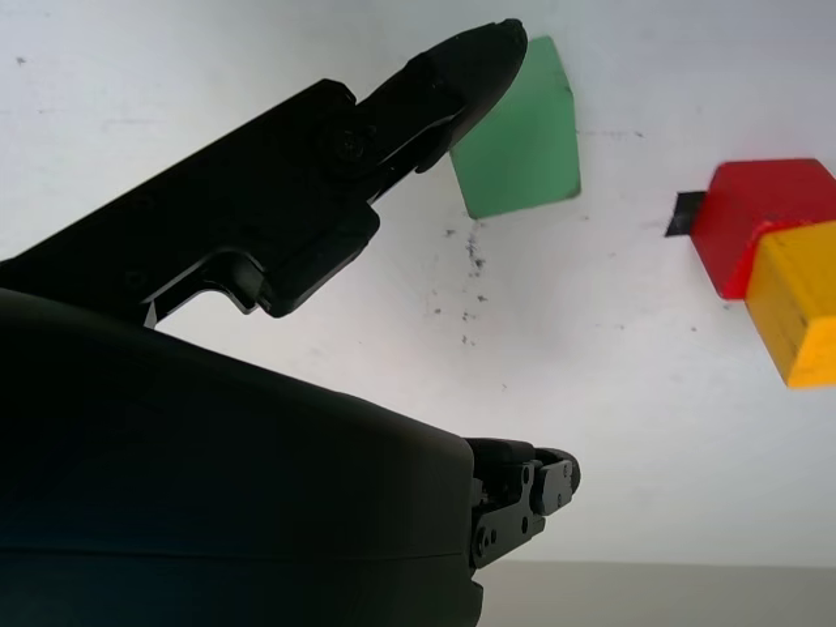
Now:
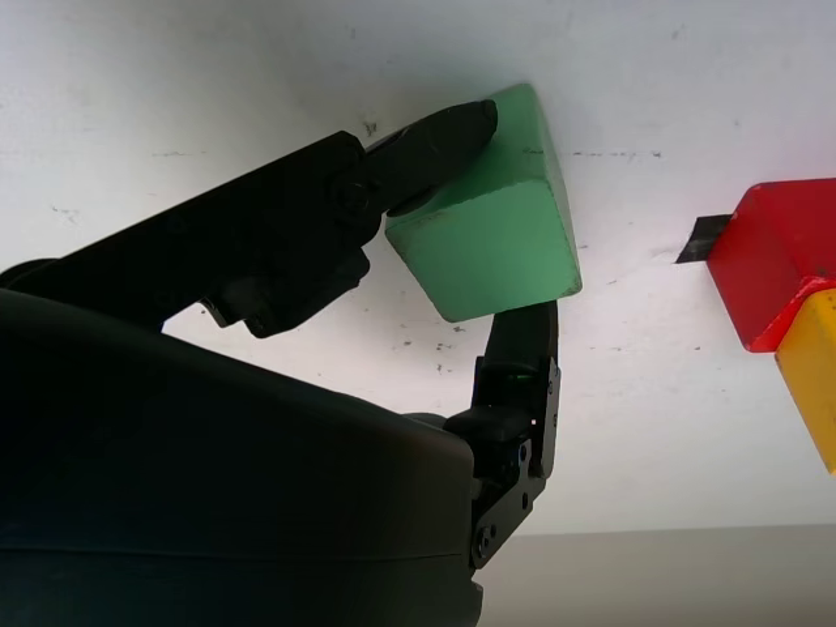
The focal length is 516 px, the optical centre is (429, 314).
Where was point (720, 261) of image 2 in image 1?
[700, 233]
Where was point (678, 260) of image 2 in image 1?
[666, 234]
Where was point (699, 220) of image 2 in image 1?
[680, 195]
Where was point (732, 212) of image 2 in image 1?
[706, 189]
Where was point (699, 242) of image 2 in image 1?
[682, 216]
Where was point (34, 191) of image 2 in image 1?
[163, 157]
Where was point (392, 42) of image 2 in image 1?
[439, 42]
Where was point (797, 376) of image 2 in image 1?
[759, 313]
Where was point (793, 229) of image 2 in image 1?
[749, 191]
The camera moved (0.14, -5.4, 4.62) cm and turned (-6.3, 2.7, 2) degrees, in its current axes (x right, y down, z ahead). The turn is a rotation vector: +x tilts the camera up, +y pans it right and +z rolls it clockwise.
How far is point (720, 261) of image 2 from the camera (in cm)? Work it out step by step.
Match in image 1: (700, 233)
Lens distortion: small
With the camera's turn undone = (700, 233) rotated by (6.3, -2.7, -2) degrees = (672, 167)
Disparity in y = 167 − 261 = -94 px
Pixels from centre = 167 − 314 = -147 px
Depth = (focal length × move down − pixels from centre × move ahead) / disparity = (516 × (-5.4) − (-147) × 4.62) / (-94) = (-2786.4 − (-679.14)) / (-94) = -2107.26 / (-94) = 22.4 cm
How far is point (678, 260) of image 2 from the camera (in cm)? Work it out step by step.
Match in image 1: (666, 234)
Lens distortion: small
With the camera's turn undone = (666, 234) rotated by (6.3, -2.7, -2) degrees = (639, 169)
Disparity in y = 169 − 260 = -91 px
Pixels from centre = 169 − 314 = -145 px
Depth = (focal length × move down − pixels from centre × move ahead) / disparity = (516 × (-5.4) − (-145) × 4.62) / (-91) = (-2786.4 − (-669.9)) / (-91) = -2116.5 / (-91) = 23.3 cm
